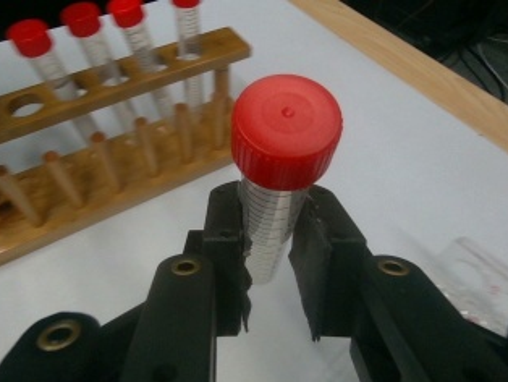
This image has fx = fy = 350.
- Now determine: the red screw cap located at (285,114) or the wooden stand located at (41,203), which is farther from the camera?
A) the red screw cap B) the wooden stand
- B
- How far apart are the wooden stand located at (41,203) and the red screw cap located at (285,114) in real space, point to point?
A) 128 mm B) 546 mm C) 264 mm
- C
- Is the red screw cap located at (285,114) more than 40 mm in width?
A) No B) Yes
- A
